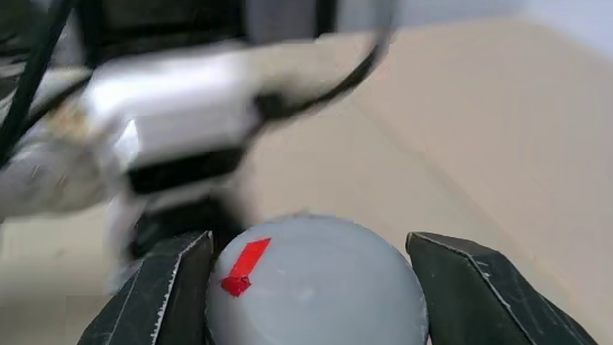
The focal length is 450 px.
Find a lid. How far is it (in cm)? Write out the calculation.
Pixel: (316, 329)
Edge pixels: (206, 319), (428, 319)
Apparent size = 428 − 206 = 222 px
Actual size ≈ 4.3 cm
Distance = focal length × actual size / apparent size = 450 × 4.3 / 222 = 8.7 cm
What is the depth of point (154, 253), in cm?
8.3
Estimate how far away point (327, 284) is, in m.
0.09
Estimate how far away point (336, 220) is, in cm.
10.4
